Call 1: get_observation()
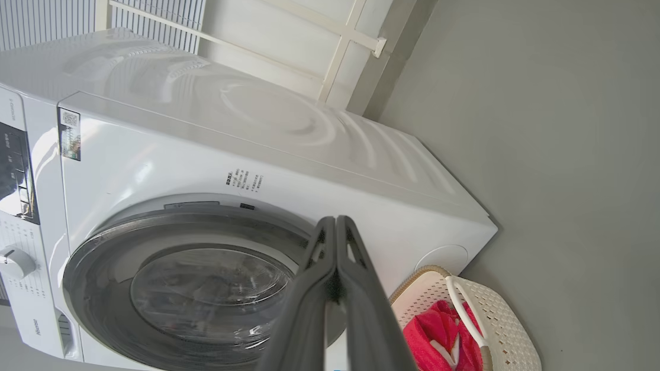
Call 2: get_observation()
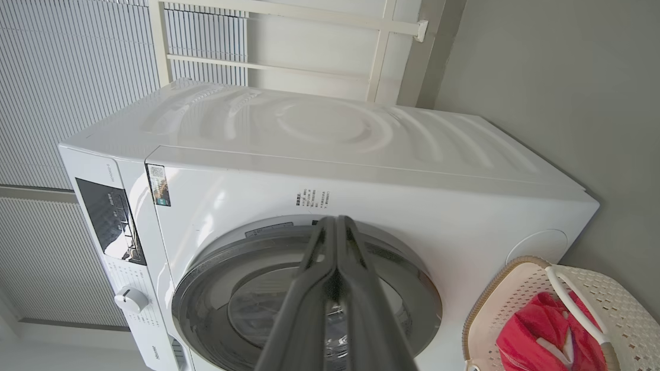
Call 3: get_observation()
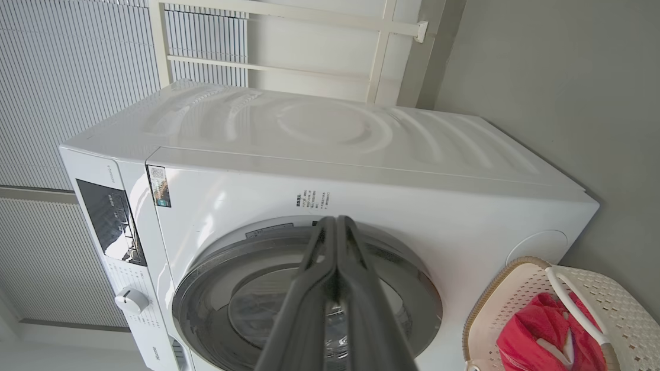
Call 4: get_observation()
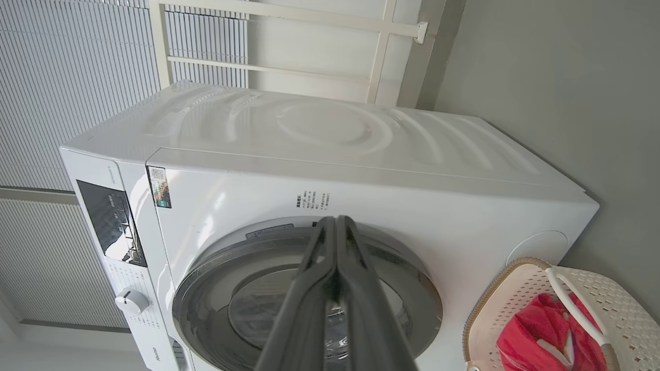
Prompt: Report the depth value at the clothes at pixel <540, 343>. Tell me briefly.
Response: Roughly 0.430 metres from the viewpoint.

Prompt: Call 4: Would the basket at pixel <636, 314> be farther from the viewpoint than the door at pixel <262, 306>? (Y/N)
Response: N.

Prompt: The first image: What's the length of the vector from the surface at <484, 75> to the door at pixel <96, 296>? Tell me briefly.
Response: I'd say 0.890 metres.

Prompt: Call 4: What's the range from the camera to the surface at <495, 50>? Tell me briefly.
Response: I'd estimate 0.773 metres.

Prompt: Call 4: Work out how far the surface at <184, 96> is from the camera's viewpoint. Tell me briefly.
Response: 0.629 metres.

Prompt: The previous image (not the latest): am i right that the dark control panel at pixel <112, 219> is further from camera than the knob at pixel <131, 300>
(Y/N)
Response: N.

